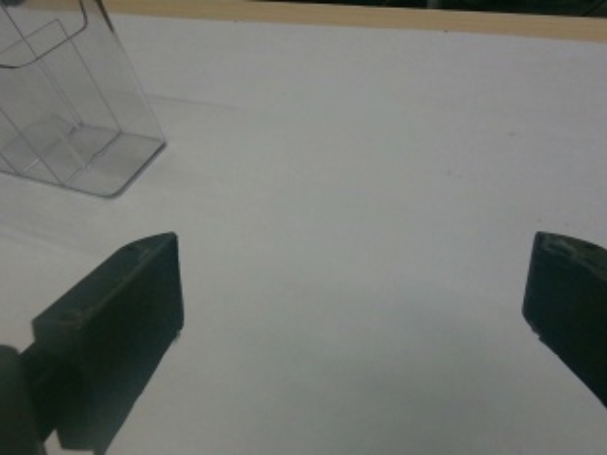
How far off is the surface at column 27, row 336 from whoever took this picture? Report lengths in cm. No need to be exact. about 20 centimeters
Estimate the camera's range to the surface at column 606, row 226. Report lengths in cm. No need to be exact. about 19 centimeters
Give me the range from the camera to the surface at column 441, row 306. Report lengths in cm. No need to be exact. about 18 centimeters
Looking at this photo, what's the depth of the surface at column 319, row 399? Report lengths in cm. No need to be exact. about 16 centimeters
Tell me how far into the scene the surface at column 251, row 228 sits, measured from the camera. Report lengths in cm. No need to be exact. about 22 centimeters
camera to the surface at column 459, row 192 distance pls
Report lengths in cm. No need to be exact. about 22 centimeters
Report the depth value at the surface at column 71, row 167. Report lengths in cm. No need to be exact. about 26 centimeters
